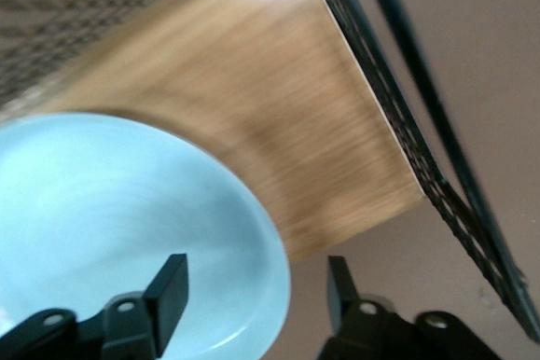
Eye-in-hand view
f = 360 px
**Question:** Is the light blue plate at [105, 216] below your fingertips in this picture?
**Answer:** no

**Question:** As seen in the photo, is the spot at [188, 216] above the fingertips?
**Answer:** yes

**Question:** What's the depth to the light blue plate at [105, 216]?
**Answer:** 0.193 metres

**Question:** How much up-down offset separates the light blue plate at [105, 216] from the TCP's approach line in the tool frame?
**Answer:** up 0.017 metres

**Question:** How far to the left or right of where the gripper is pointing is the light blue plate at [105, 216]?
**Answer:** left 0.085 metres

